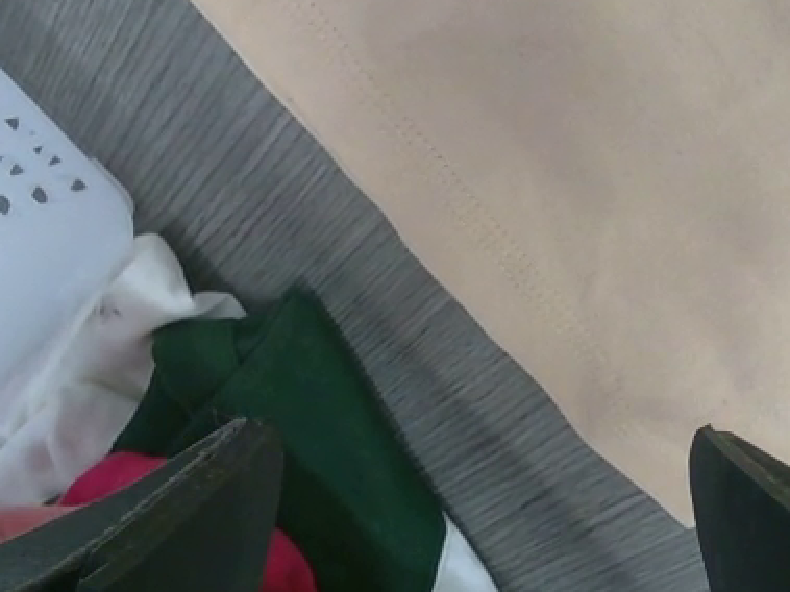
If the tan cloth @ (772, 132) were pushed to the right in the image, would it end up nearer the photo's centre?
No
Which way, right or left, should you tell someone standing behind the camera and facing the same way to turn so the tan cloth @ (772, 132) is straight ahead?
Right
